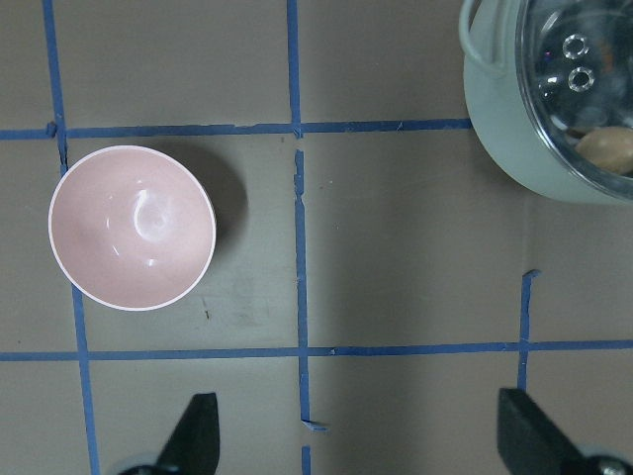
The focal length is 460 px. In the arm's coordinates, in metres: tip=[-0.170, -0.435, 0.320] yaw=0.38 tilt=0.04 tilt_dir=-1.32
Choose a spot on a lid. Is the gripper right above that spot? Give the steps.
Lid: pixel (575, 44)
Where the gripper would land: (332, 249)
Gap right in the image ≈ 0.216 m
Gap up in the image ≈ 0.190 m
Image right, in the arm's axes = (cos(yaw), sin(yaw)) = (cos(0.38), sin(0.38)) = (0.929, 0.371)
Image up, in the arm's axes = (-sin(yaw), cos(yaw)) = (-0.371, 0.929)
Move = gap right × image right + gap up × image up = 0.216 × (0.929, 0.371) + 0.190 × (-0.371, 0.929) = (0.130, 0.257) m
Goal = tip + move = (-0.170, -0.435) + (0.130, 0.257) = (-0.040, -0.178) m
Length of the move = √(0.130² + 0.257²) = 0.288 m
Lined up (within 0.02 m)? 0.288 ≥ 0.02, so no
